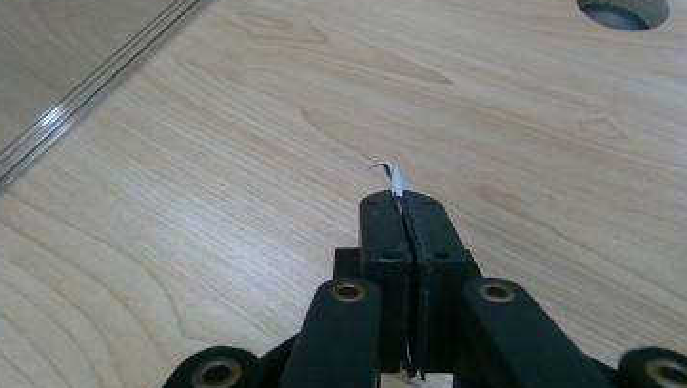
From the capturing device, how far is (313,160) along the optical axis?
18.7 centimetres

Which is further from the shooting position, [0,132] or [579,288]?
[0,132]

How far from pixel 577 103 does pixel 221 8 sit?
20.5 centimetres

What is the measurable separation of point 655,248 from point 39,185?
26.2 centimetres

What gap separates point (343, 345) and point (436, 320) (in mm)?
26

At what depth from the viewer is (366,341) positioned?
0.198ft

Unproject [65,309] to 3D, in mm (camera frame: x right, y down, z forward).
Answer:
(-105, 44, 160)

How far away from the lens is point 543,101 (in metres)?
0.196

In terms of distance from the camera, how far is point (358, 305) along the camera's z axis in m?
0.069

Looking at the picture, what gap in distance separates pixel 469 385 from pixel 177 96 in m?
0.197

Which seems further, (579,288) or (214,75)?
(214,75)

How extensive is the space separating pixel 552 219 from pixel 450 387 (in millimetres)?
78

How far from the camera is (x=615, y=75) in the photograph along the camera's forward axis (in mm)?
201

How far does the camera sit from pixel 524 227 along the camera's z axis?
0.534 feet

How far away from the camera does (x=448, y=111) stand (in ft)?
0.645

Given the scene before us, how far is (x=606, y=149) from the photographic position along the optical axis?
0.587 feet

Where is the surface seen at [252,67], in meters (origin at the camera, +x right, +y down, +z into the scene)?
(-0.048, -0.067, 0.222)

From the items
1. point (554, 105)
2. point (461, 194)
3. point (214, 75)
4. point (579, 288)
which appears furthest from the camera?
point (214, 75)

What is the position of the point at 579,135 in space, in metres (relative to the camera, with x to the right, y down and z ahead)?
(0.108, -0.026, 0.184)

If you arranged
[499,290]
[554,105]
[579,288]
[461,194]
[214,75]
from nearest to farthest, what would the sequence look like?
[499,290] → [579,288] → [461,194] → [554,105] → [214,75]

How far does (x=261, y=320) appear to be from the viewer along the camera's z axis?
0.498 ft

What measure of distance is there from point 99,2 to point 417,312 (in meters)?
0.283

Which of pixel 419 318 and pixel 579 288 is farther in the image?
pixel 579 288
